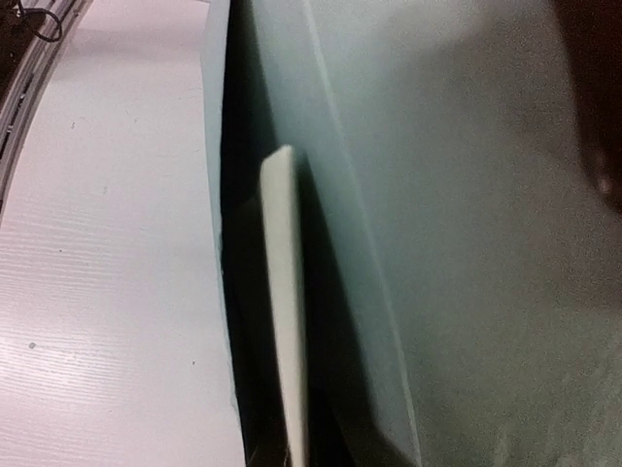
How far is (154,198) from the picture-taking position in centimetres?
31.6

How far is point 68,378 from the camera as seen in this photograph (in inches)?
9.18

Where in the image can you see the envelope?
(457,243)

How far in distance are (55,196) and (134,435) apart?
0.801ft

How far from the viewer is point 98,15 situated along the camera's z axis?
33.8 cm

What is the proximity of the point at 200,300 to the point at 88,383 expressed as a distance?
0.139 meters

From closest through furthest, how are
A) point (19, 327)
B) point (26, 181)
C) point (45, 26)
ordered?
1. point (19, 327)
2. point (26, 181)
3. point (45, 26)

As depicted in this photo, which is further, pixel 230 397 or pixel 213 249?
pixel 213 249

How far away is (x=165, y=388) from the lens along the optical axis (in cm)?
27.0

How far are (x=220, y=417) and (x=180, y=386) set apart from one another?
0.161ft

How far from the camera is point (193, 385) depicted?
0.926 ft

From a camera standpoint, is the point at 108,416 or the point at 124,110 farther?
the point at 124,110

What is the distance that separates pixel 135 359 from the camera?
0.267 meters

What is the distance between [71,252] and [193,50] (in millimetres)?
298

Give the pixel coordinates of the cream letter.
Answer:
[283,311]

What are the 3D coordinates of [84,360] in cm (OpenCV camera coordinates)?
(-20.1, 11.5, 24.5)

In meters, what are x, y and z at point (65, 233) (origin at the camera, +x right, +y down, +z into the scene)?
(-0.231, 0.000, 0.267)

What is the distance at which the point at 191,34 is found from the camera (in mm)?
391

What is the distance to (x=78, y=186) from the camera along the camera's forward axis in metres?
0.284
